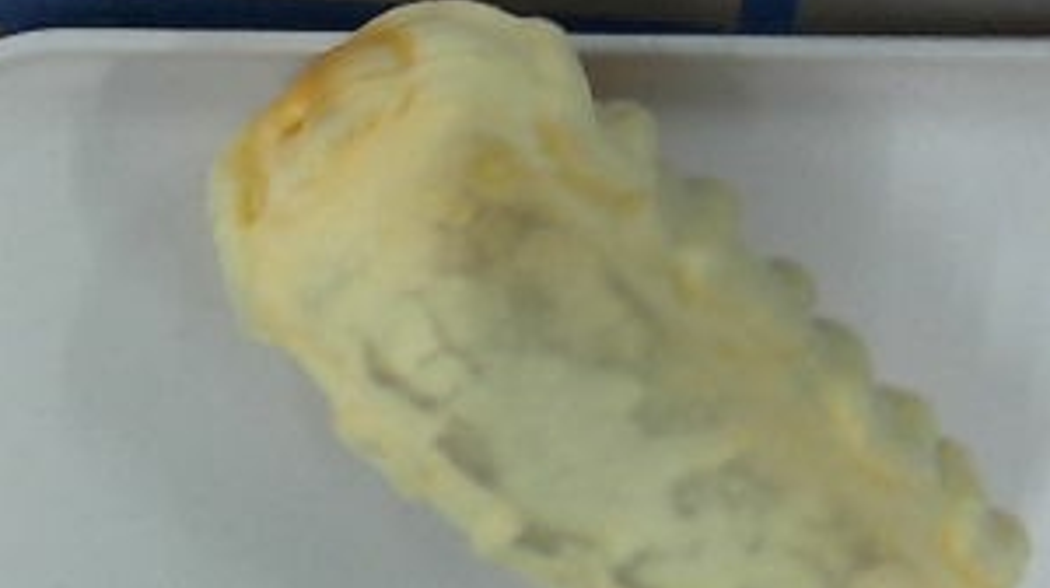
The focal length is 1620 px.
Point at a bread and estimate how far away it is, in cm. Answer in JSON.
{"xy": [540, 330], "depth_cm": 24.0}
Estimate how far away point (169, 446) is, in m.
0.287
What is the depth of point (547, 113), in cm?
23.2
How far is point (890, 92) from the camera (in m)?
0.282
